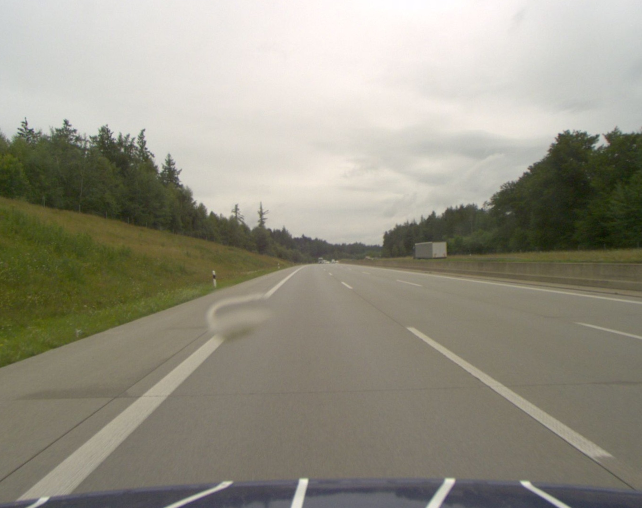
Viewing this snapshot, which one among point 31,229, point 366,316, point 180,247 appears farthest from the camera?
point 180,247

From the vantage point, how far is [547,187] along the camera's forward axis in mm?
81574

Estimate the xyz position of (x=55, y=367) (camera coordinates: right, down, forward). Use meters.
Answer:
(-4.43, 1.89, 6.96)

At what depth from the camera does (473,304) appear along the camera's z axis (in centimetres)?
1408

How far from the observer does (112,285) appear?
21.5 meters

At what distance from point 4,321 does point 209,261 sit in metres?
38.0

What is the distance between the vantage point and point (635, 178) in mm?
61722

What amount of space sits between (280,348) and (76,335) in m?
5.02

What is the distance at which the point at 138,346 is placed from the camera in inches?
333

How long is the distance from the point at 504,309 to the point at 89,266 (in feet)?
66.1

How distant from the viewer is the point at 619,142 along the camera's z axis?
222 ft

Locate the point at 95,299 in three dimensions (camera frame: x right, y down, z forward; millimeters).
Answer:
(-9392, 1916, 17501)

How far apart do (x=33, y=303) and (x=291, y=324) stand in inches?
364

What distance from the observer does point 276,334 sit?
9.51 metres

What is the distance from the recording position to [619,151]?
68321mm

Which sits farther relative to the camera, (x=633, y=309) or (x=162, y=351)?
(x=633, y=309)

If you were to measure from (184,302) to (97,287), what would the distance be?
5.92 meters

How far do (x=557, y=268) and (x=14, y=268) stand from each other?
23.4 m

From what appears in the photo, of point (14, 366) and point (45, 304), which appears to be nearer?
point (14, 366)

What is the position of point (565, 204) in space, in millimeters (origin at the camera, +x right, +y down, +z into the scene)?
(44433, -8910, 81529)

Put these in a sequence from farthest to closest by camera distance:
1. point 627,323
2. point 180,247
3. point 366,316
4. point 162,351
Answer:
point 180,247 → point 366,316 → point 627,323 → point 162,351

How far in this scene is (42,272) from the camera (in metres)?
18.1

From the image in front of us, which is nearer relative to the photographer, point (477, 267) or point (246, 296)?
point (246, 296)
